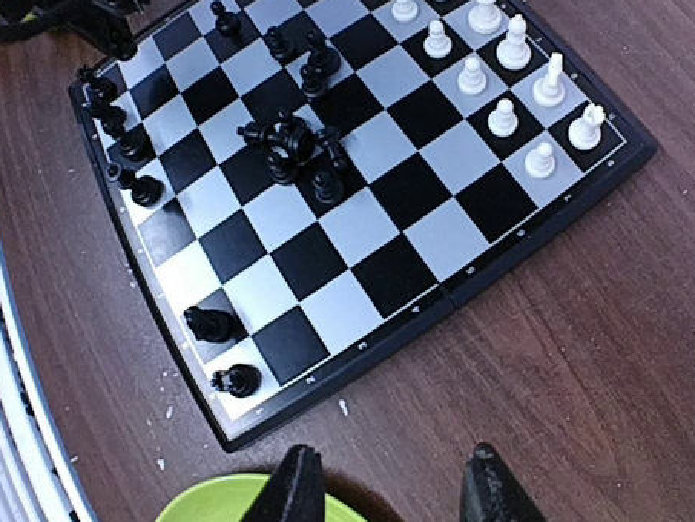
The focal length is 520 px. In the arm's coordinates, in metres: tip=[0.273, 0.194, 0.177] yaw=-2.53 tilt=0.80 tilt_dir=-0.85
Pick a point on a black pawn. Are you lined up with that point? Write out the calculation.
Black pawn: pixel (212, 326)
Going straight down, the gripper lands at: (428, 416)
Offset right in the picture ≈ -0.105 m
Offset up in the picture ≈ 0.044 m
Picture right, in the arm's axes = (cos(yaw), sin(yaw)) = (cos(-2.53), sin(-2.53)) = (-0.819, -0.574)
Picture up, in the arm's axes = (-sin(yaw), cos(yaw)) = (0.574, -0.819)
Move = offset right × picture right + offset up × picture up = -0.105 × (-0.819, -0.574) + 0.044 × (0.574, -0.819) = (0.111, 0.024) m
Target = tip + move = (0.273, 0.194) + (0.111, 0.024) = (0.384, 0.218) m
Distance to move = √(0.111² + 0.024²) = 0.114 m
Lined up (within 0.02 m)? 0.114 ≥ 0.02, so no
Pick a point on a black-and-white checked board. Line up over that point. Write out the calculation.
Black-and-white checked board: pixel (332, 287)
Going straight down, the gripper lands at: (428, 416)
Offset right in the picture ≈ -0.046 m
Offset up in the picture ≈ 0.065 m
Picture right, in the arm's axes = (cos(yaw), sin(yaw)) = (cos(-2.53), sin(-2.53)) = (-0.819, -0.574)
Picture up, in the arm's axes = (-sin(yaw), cos(yaw)) = (0.574, -0.819)
Move = offset right × picture right + offset up × picture up = -0.046 × (-0.819, -0.574) + 0.065 × (0.574, -0.819) = (0.075, -0.027) m
Target = tip + move = (0.273, 0.194) + (0.075, -0.027) = (0.348, 0.167) m
Distance to move = √(0.075² + (-0.027)²) = 0.080 m
Lined up before the move (within 0.02 m)? 0.080 ≥ 0.02, so no
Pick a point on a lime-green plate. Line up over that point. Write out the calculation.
Lime-green plate: pixel (201, 518)
Going straight down, the gripper lands at: (428, 416)
Offset right in the picture ≈ -0.122 m
Offset up in the picture ≈ -0.062 m
Picture right, in the arm's axes = (cos(yaw), sin(yaw)) = (cos(-2.53), sin(-2.53)) = (-0.819, -0.574)
Picture up, in the arm's axes = (-sin(yaw), cos(yaw)) = (0.574, -0.819)
Move = offset right × picture right + offset up × picture up = -0.122 × (-0.819, -0.574) + (-0.062) × (0.574, -0.819) = (0.064, 0.121) m
Target = tip + move = (0.273, 0.194) + (0.064, 0.121) = (0.337, 0.315) m
Distance to move = √(0.064² + 0.121²) = 0.137 m
Lined up before the move (within 0.02 m)? 0.137 ≥ 0.02, so no
